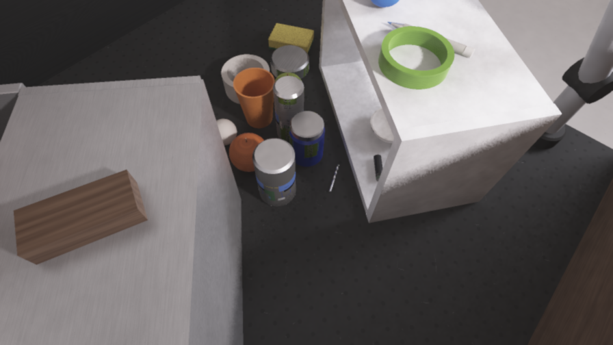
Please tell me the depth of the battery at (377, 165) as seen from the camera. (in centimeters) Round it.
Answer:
66 centimeters
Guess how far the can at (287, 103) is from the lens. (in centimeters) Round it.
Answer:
62 centimeters
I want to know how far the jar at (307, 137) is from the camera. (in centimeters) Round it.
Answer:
61 centimeters
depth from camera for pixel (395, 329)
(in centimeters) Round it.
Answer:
55 centimeters
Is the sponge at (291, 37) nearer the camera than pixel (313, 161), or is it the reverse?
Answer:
pixel (313, 161)
